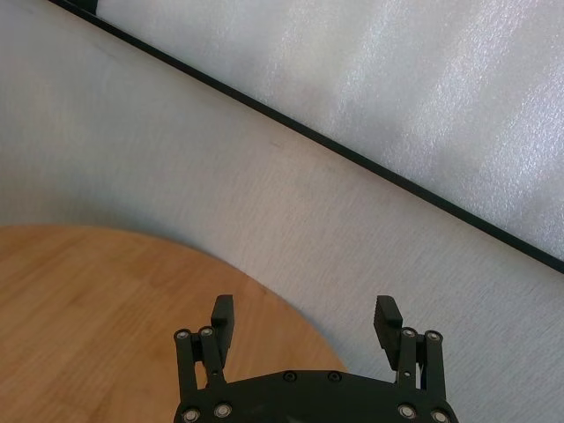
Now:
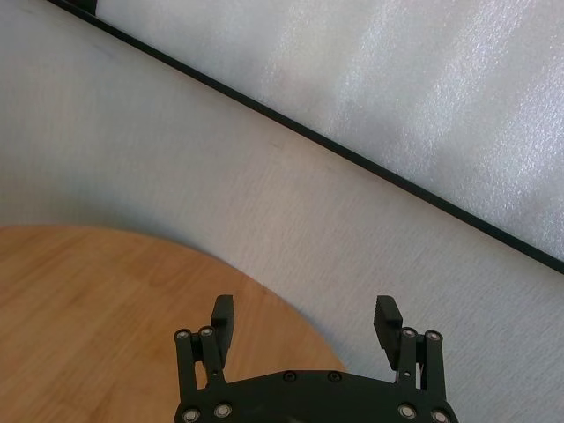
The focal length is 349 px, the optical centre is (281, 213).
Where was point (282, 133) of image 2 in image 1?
[283, 133]
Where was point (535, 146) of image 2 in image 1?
[536, 146]
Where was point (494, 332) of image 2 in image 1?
[495, 332]
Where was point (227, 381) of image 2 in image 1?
[227, 381]
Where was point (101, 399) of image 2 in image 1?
[102, 399]
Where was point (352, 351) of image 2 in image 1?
[353, 351]
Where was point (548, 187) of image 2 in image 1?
[549, 187]
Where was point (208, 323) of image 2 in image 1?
[208, 323]
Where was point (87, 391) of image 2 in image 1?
[87, 391]
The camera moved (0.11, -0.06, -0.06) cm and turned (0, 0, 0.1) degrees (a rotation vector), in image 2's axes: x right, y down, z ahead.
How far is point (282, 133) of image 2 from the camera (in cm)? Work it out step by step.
In image 1: (283, 133)
Lens distortion: small
Corrected for the turn = (283, 133) rotated by (0, 0, -0.1) degrees = (283, 133)
Disparity in x = 283 − 282 = 1 px, too small to triangulate
Estimated depth ≈ 46.7 cm
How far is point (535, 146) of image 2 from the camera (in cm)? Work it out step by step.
In image 1: (536, 146)
Lens distortion: small
Corrected for the turn = (536, 146) rotated by (0, 0, -0.1) degrees = (536, 146)
Disparity in x = 536 − 535 = 1 px, too small to triangulate
Estimated depth ≈ 34.7 cm
